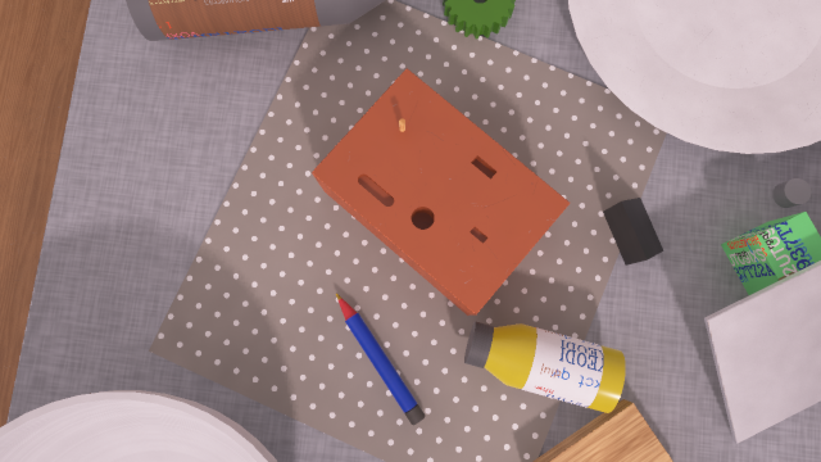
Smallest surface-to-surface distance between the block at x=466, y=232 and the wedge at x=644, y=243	4 cm
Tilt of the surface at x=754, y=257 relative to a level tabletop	90 degrees
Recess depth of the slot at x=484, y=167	1 cm
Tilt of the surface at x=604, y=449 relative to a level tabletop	0 degrees
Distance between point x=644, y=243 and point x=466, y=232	13 cm
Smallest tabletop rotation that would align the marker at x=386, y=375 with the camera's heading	33 degrees
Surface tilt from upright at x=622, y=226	0 degrees
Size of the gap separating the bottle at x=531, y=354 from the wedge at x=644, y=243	6 cm
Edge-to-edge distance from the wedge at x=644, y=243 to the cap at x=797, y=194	10 cm
